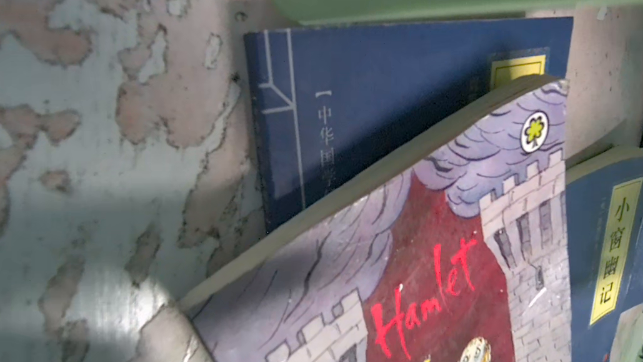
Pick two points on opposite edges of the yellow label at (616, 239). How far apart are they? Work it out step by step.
Physical size ≈ 8.9 cm
Edges: (602, 316), (628, 181)
Apparent size = sqrt((628 - 602)^2 + (316 - 181)^2) = 137 px
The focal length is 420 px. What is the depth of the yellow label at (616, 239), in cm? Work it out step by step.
Distance = focal length * physical size / apparent size = 420 * 8.9 / 137 = 27.3 cm
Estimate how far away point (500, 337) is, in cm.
16.6
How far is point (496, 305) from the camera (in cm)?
15.8
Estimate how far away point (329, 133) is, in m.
0.11
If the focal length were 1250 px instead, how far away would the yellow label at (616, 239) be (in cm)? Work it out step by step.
Distance = focal length * physical size / apparent size = 1250 * 8.9 / 137 = 81.2 cm
